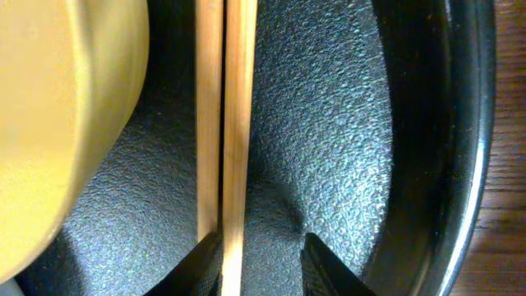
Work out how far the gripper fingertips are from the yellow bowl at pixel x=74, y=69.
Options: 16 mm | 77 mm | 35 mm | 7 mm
77 mm
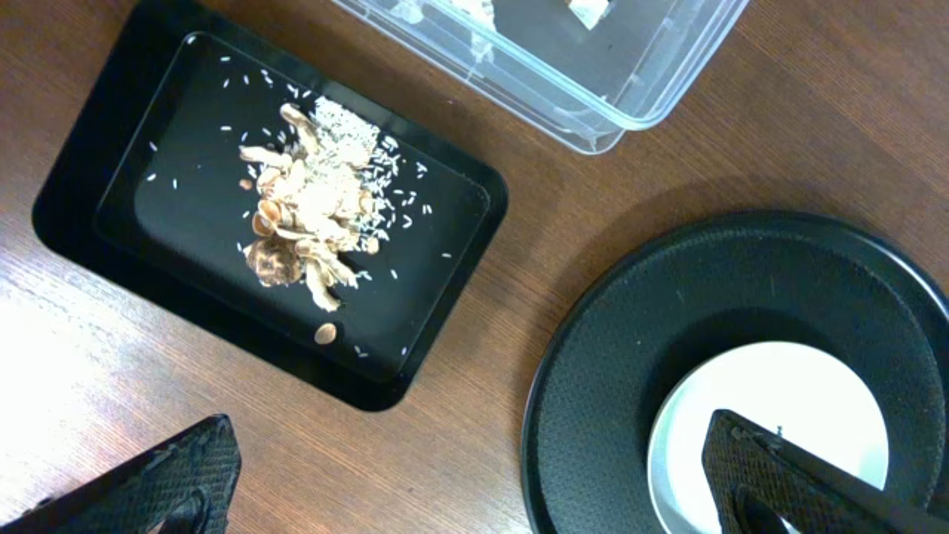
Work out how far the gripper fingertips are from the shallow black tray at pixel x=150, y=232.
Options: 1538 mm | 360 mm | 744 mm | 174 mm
360 mm
